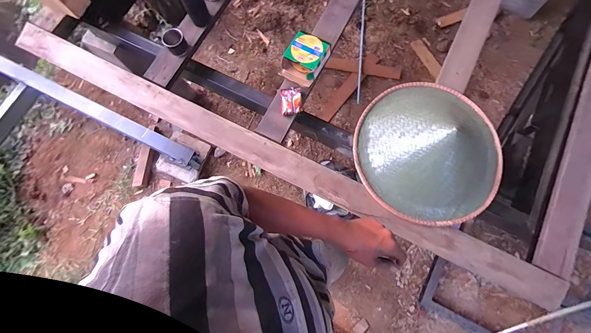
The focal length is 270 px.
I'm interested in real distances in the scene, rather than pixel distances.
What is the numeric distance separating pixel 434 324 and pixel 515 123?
1.03 m

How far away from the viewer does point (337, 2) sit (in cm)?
93.4

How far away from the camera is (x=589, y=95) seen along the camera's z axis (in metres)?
0.84

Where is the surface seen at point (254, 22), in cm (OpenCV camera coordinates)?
(-27.8, -97.7, 181.9)

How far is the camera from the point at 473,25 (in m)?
0.88

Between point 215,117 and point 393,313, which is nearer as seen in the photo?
point 215,117

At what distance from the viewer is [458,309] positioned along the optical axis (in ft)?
4.32

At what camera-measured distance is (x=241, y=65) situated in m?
1.78

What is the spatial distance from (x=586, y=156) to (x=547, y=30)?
1492 mm

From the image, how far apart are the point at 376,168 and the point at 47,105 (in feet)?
7.38

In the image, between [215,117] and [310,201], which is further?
[310,201]

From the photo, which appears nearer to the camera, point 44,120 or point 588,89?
point 588,89

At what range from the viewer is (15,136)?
172.7 cm

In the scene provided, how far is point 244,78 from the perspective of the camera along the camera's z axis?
1.73m

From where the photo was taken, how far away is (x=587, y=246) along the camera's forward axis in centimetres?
138.2

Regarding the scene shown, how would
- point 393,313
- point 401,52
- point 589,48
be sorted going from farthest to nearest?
point 401,52
point 393,313
point 589,48

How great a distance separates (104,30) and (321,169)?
1034 millimetres

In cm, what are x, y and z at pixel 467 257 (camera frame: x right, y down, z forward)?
(47.2, 25.0, 74.0)

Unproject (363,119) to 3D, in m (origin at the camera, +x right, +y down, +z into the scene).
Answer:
(0.205, -0.142, 0.817)

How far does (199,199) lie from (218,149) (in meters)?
1.38

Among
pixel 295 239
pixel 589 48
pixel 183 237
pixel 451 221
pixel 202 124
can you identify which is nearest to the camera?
pixel 183 237

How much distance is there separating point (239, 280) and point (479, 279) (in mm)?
1610

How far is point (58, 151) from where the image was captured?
1.81m
